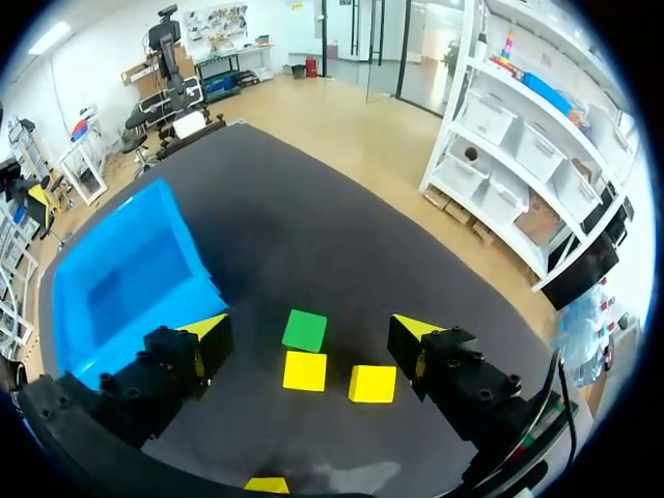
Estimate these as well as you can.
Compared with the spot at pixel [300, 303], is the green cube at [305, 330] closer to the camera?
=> Yes.
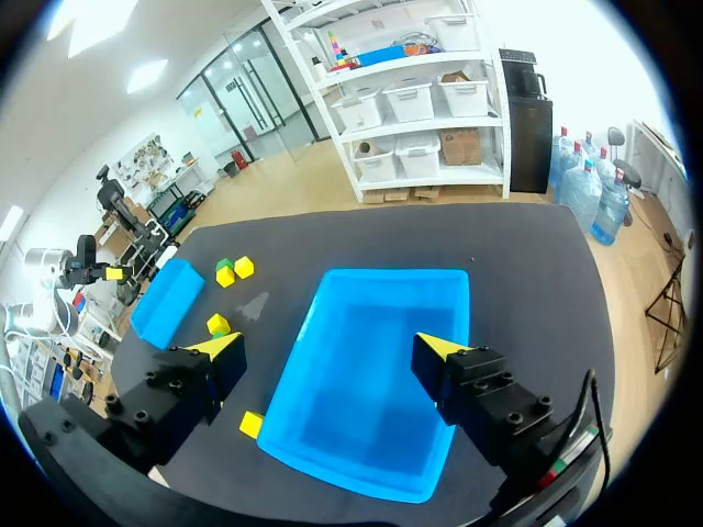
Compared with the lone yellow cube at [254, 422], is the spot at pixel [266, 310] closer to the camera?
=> No.
